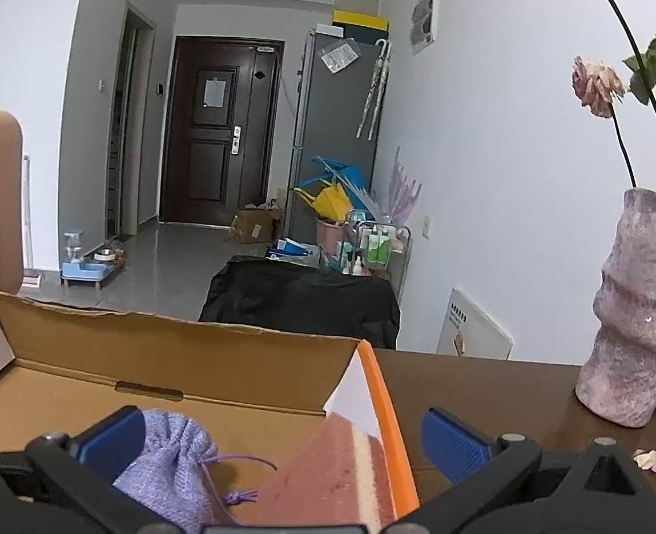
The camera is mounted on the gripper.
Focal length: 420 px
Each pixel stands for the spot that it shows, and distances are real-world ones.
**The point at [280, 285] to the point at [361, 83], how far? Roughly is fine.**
Roughly 2.1 m.

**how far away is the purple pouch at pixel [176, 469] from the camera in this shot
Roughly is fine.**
Roughly 0.2 m.

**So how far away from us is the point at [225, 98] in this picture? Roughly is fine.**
Roughly 4.3 m.

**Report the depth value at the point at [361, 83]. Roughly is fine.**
Roughly 2.7 m.

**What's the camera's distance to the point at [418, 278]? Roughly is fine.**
Roughly 1.8 m.

